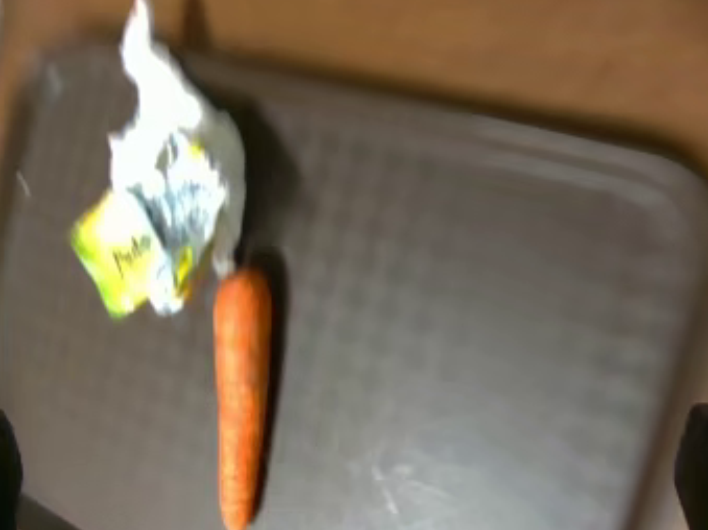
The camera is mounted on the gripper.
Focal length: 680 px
Q1. Side offset from my fingertips to the carrot @ column 243, row 307, in centimeters? Answer in a sentence.
A1. Centering the tool tip on the carrot @ column 243, row 307 calls for a sideways translation of 4.5 cm to the left.

Q2. In this image, how far are the gripper's fingertips from the black tray @ column 489, row 251, in centimeters? Answer in a sentence.
A2. The separation between the fingertips and the black tray @ column 489, row 251 measures 22.4 cm.

Q3. how much further forward from the gripper tips to the carrot @ column 243, row 307
[centimeters] Answer in a sentence.
A3. The gripper's remaining advance to be level with the carrot @ column 243, row 307 is 21.0 cm.

